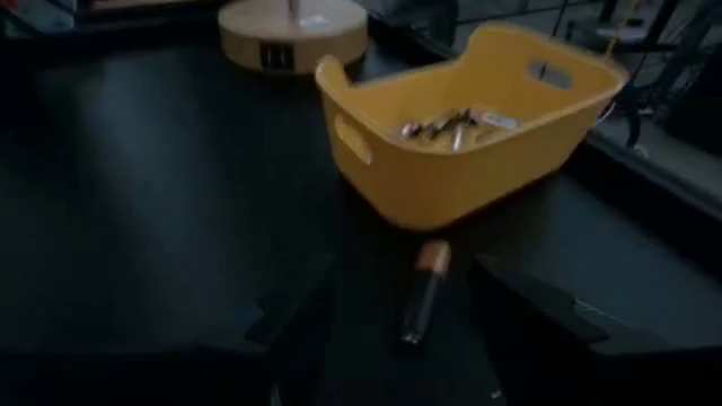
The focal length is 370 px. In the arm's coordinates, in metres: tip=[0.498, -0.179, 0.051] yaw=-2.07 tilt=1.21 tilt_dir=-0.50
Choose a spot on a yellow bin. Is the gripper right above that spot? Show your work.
Yellow bin: at (424, 185)
Where the gripper would land: (389, 353)
Error right in the picture ≈ 0.015 m
Error up in the picture ≈ 0.055 m
Picture right, in the arm's axes = (cos(yaw), sin(yaw)) = (cos(-2.07), sin(-2.07)) = (-0.479, -0.878)
Picture up, in the arm's axes = (-sin(yaw), cos(yaw)) = (0.878, -0.479)
Move = error right × picture right + error up × picture up = 0.015 × (-0.479, -0.878) + 0.055 × (0.878, -0.479) = (0.041, -0.040) m
Goal = tip + move = (0.498, -0.179) + (0.041, -0.040) = (0.539, -0.219) m
Distance to move = √(0.041² + (-0.040)²) = 0.057 m
Lined up (within 0.02 m)? 0.057 ≥ 0.02, so no
